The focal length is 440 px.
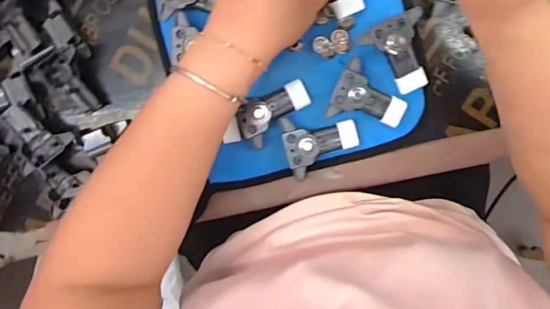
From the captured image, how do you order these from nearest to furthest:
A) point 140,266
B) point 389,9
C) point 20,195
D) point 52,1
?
point 140,266
point 389,9
point 52,1
point 20,195

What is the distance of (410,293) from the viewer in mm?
267

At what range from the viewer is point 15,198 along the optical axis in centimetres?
46.2

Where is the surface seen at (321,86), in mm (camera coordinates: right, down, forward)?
(44, -63, 395)

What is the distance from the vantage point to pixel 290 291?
29.0 cm

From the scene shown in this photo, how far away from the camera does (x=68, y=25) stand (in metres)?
0.41

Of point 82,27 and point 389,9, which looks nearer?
point 389,9

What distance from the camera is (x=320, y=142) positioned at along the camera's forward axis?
383 mm

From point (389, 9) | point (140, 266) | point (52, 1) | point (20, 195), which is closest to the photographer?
point (140, 266)

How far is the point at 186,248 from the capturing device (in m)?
0.62

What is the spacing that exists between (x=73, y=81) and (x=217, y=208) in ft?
0.57

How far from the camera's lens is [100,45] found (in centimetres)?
42.1

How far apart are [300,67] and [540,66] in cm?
20.4

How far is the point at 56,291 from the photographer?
0.949ft

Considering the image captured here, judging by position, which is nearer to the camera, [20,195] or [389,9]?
[389,9]

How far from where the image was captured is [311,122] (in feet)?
1.31

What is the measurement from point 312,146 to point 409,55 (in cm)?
11.4

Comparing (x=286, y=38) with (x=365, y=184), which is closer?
(x=286, y=38)

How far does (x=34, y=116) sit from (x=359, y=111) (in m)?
0.30

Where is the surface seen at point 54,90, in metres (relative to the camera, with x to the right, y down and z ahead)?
(-0.203, -0.060, 0.428)

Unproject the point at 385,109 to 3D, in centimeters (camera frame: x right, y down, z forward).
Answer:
(9.9, -4.0, 37.5)

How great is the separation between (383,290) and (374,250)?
0.141 ft

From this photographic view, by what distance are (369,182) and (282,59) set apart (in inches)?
5.33
